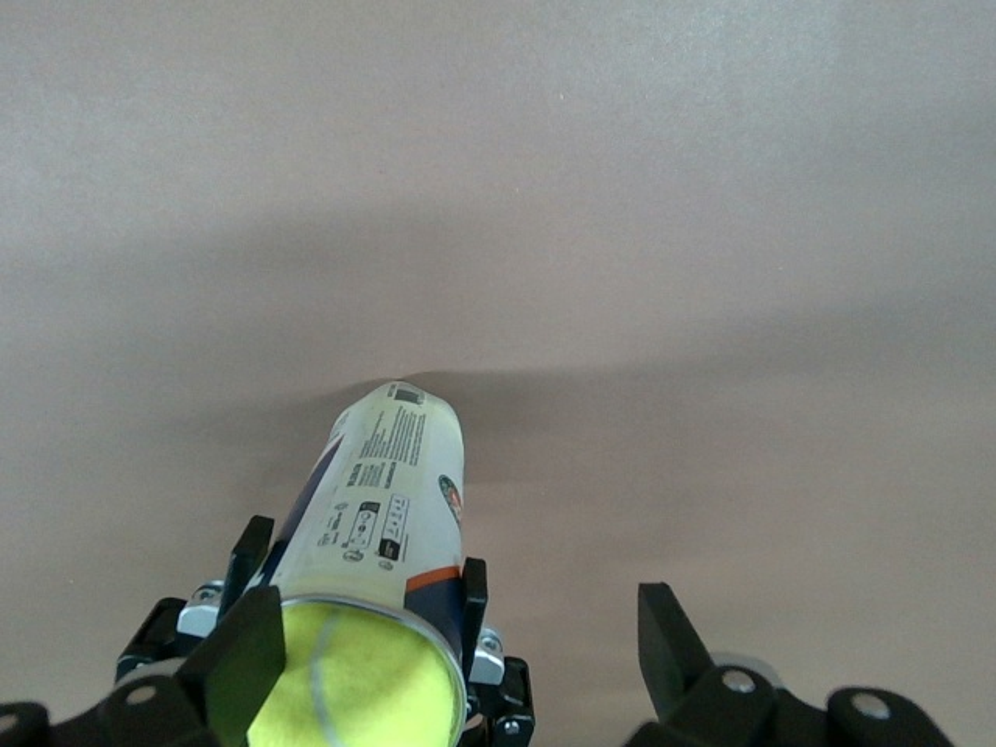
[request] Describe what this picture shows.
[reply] A tube with a white and dark blue label and a yellow-green tennis ball at its near end is held between black gripper parts above a plain greyish-beige surface, with another black jaw at the lower right.
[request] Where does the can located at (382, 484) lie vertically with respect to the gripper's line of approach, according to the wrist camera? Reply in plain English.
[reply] That's 0.5 in up, gripper frame.
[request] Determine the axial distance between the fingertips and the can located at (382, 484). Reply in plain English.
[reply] It's 2.3 in.
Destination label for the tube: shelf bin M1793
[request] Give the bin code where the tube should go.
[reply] The tube should go to bin M1793.
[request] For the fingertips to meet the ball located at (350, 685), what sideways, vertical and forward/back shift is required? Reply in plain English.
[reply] It needs 1.1 in to the left, 0.8 in down and 0.4 in back.
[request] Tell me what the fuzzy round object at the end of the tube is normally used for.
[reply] Playing tennis.
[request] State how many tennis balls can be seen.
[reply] One tennis ball can be seen.
